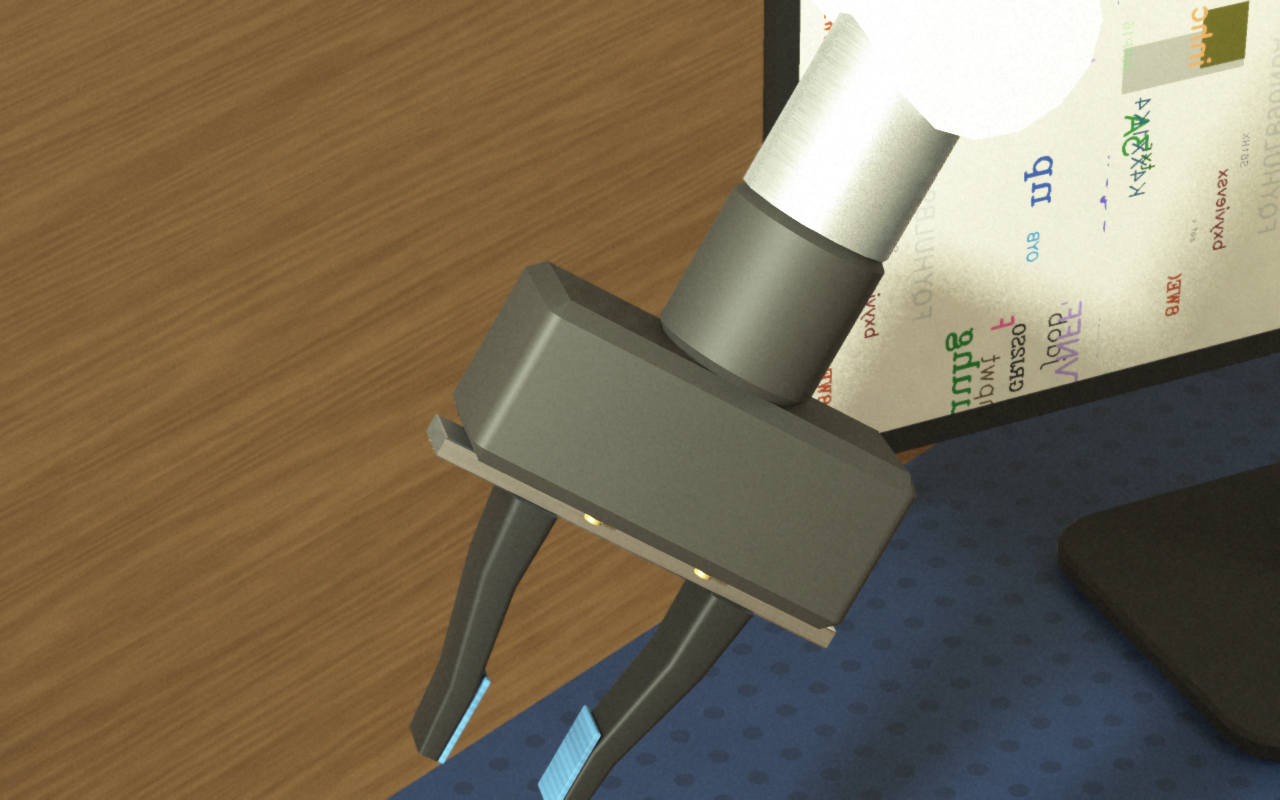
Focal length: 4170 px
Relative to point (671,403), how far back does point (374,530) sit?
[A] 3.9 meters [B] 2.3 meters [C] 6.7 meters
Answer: B
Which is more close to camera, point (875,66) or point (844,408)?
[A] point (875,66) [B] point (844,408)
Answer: A
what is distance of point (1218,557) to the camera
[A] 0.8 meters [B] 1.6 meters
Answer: B
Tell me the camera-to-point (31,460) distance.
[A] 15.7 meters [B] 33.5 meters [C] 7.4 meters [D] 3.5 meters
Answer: D
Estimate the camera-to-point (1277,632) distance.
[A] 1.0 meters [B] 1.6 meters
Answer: B
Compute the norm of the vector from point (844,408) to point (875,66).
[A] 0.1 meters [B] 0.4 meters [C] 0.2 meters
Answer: B
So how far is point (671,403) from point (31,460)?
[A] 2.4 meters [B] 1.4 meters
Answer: A
